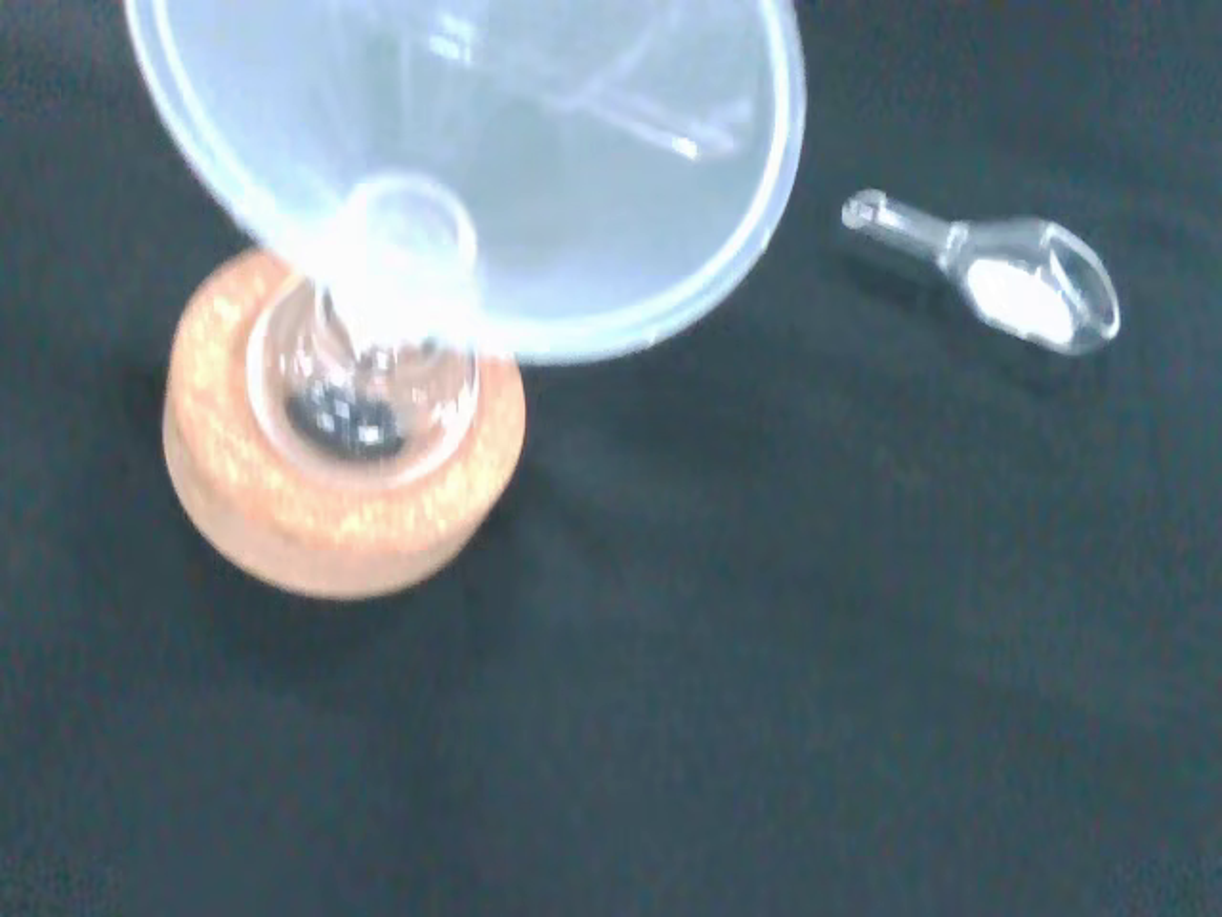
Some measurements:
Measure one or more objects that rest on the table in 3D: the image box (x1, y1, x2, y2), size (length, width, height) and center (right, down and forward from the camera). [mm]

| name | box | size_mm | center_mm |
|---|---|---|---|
| round cork stand | [162, 250, 525, 600] | [77, 62, 31] | [-64, -2, 267] |

